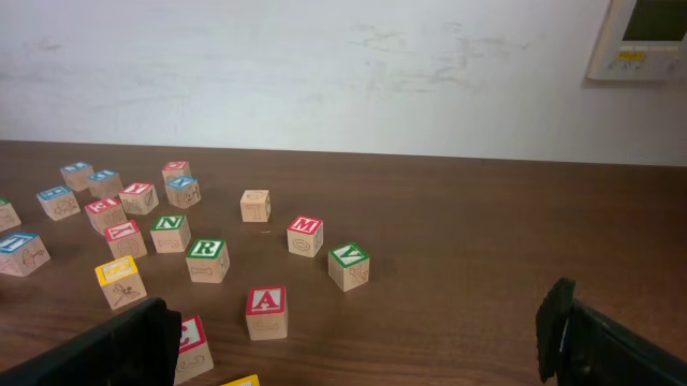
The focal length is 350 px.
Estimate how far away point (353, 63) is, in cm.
55.1
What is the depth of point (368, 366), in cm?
26.6
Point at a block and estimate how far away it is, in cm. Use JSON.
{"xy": [265, 307], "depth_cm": 27.7}
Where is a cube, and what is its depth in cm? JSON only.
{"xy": [306, 229], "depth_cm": 36.8}
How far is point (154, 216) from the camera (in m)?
0.45
